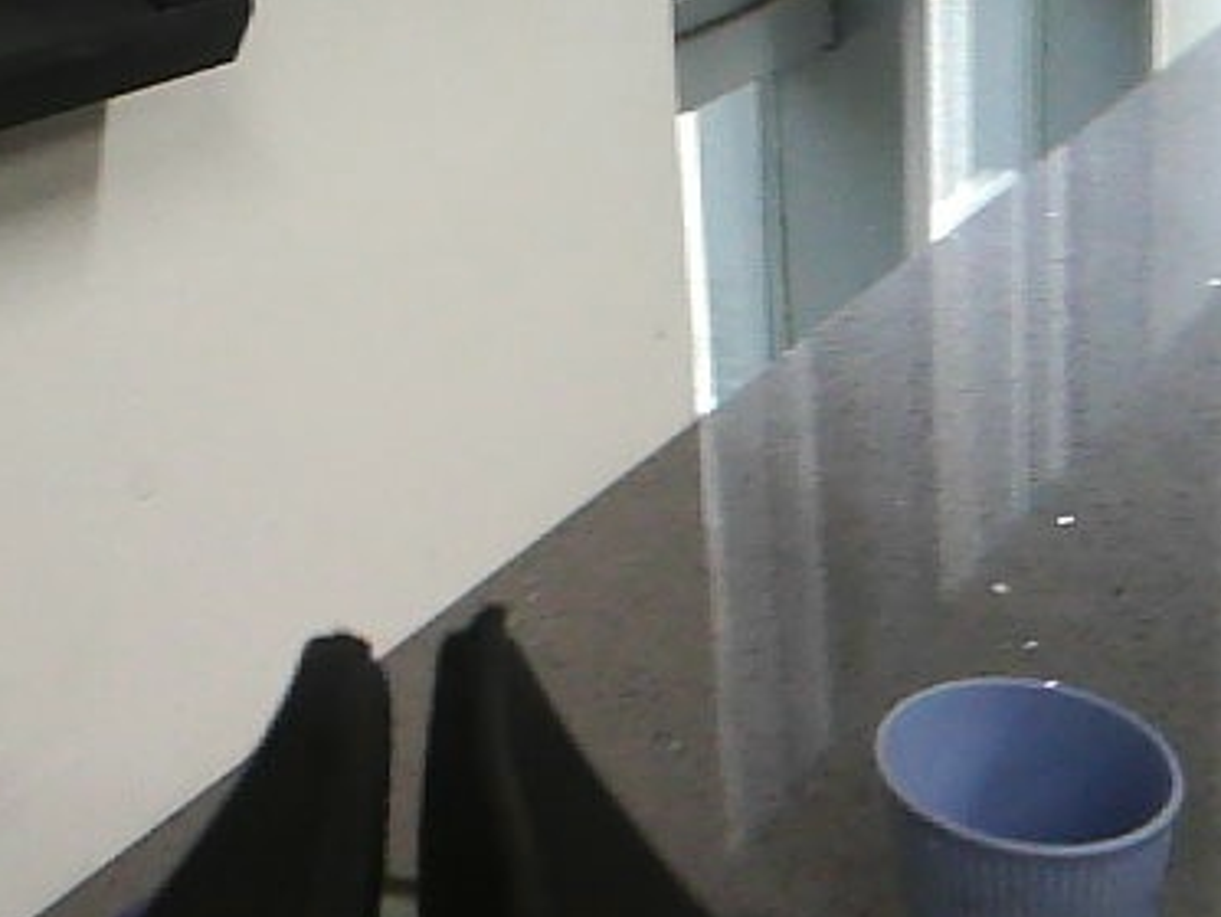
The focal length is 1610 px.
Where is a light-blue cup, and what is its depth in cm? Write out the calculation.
Position in the image: (1032, 784)
Edges: (909, 914), (1164, 871)
Size in pixels = sqrt((1164 - 909)^2 + (914 - 871)^2) = 259 px
Real size: about 7.4 cm
Distance = focal length * real size / size in pixels = 1610 * 7.4 / 259 = 46.0 cm
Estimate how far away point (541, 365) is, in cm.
80.9
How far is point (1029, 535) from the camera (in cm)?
78.0
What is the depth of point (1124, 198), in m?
1.248
